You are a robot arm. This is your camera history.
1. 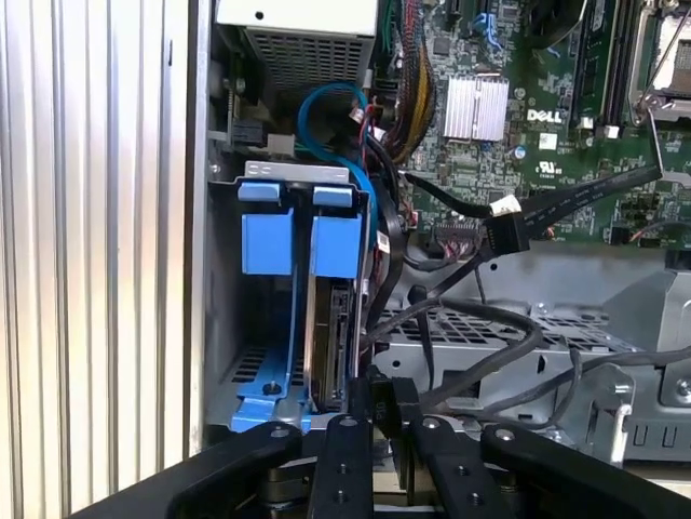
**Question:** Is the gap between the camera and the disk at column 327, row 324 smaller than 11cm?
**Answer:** Nope

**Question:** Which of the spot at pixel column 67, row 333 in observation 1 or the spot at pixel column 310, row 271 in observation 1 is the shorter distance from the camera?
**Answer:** spot at pixel column 310, row 271 in observation 1

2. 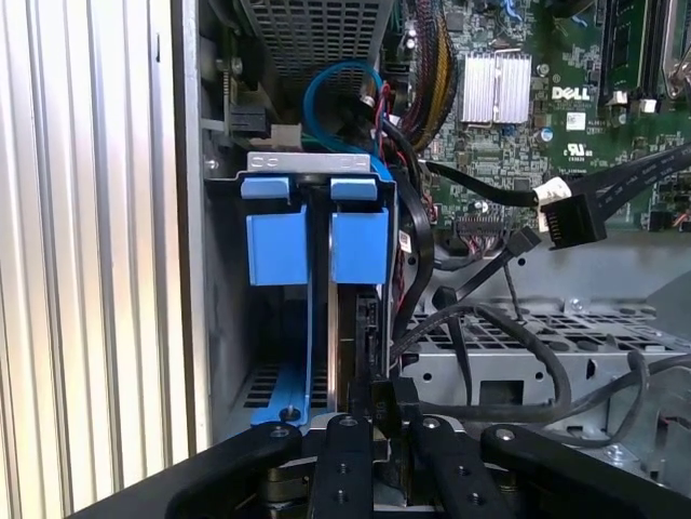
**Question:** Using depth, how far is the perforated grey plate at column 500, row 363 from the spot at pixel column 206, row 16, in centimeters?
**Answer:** 20.6

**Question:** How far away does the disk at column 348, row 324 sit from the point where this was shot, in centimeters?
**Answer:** 16.8

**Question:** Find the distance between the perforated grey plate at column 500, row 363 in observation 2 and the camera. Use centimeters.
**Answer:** 22.6

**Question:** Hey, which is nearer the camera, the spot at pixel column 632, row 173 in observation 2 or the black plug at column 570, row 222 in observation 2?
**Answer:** black plug at column 570, row 222 in observation 2

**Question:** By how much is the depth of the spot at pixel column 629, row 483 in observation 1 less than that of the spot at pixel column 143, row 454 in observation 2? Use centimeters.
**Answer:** 24.3

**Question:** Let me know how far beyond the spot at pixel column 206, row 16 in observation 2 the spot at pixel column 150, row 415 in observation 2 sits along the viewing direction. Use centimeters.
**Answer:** 18.0

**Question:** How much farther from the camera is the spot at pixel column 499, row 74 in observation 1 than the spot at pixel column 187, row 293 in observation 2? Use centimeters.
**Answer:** 15.8

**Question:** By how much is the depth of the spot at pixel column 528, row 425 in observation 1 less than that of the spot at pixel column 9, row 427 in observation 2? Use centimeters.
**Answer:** 7.3

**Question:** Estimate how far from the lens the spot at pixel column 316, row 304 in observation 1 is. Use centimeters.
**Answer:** 19.6

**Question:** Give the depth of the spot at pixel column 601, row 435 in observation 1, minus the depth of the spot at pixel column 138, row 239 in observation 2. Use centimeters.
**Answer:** -9.8

